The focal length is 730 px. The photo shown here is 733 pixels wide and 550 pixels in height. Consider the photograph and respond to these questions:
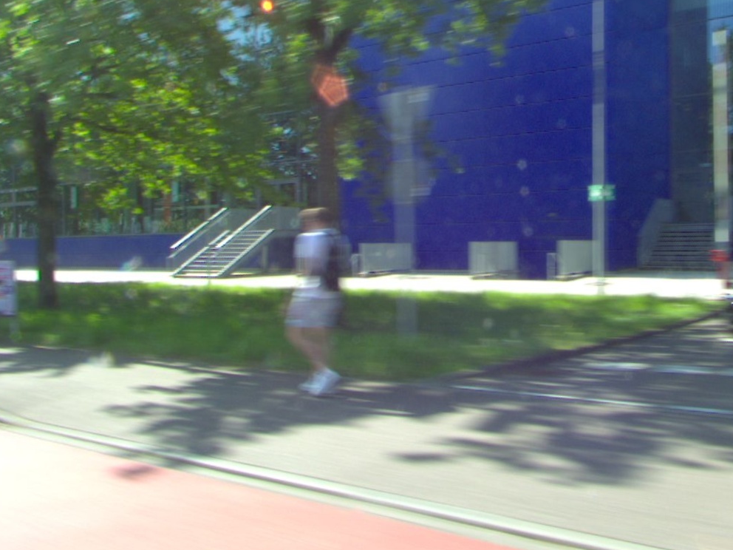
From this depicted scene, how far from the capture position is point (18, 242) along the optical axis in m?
48.3

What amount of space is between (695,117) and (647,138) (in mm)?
3571

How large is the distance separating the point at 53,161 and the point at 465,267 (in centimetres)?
1457

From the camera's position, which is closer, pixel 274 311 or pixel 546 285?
pixel 274 311

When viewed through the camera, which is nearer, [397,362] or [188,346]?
[397,362]

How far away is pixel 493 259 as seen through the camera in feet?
81.8

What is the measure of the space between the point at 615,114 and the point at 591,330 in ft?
52.1

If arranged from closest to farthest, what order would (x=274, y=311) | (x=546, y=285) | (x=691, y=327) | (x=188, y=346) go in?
(x=188, y=346)
(x=691, y=327)
(x=274, y=311)
(x=546, y=285)

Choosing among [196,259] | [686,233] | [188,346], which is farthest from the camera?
[196,259]

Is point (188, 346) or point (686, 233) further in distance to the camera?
point (686, 233)

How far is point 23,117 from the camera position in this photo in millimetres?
19792

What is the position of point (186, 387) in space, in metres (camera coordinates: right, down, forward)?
(-1.90, 1.16, 8.17)

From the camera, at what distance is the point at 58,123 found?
2070cm

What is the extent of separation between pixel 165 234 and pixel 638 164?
24521mm

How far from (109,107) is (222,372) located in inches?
512

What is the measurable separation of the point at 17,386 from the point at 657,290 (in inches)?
588

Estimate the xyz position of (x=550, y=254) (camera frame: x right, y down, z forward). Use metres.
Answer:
(6.66, -0.69, 25.51)

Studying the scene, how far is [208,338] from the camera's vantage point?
10.4 m

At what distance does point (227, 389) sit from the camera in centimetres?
792

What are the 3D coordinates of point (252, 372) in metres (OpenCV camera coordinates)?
(-1.28, 1.08, 8.68)

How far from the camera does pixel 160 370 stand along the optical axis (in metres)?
9.05

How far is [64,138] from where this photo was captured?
19611mm

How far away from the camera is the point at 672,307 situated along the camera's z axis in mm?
13577
